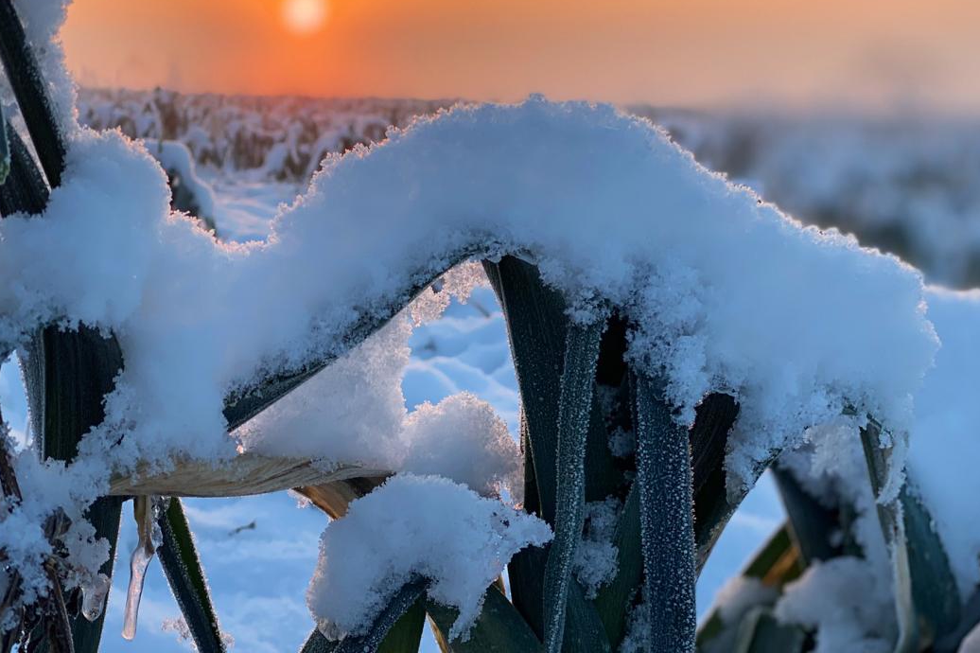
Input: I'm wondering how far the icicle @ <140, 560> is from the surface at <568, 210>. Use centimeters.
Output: 28.6
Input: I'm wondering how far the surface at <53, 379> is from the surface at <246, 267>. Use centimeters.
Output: 10.7
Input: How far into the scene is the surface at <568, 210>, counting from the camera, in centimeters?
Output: 58.7
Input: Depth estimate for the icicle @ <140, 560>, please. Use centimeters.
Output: 62.5
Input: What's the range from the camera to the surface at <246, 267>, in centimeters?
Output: 60.0
